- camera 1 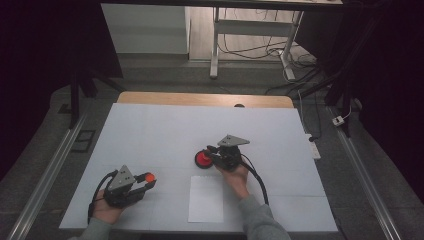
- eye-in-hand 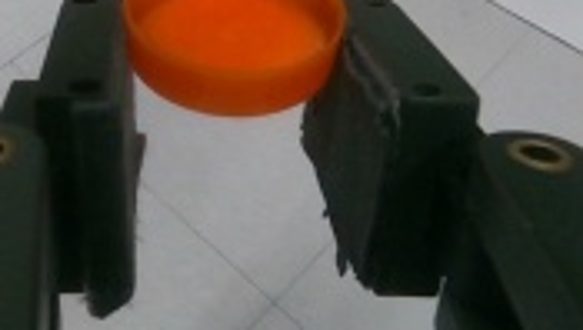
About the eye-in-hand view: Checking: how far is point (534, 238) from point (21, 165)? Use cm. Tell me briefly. Taking depth into account, point (534, 238) and point (21, 165) are 5.1 centimeters apart.
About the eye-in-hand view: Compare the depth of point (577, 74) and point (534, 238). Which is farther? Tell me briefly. Between point (577, 74) and point (534, 238), the greater distance from the camera belongs to point (577, 74).
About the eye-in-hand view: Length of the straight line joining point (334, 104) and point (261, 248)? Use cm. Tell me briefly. The segment joining point (334, 104) and point (261, 248) has a length of 6.5 centimeters.
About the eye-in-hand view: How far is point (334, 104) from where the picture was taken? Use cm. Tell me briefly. From where the picture was taken, point (334, 104) is about 10.6 centimeters away.
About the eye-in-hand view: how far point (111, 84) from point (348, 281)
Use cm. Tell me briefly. Between point (111, 84) and point (348, 281), the distance is 9.2 centimeters.
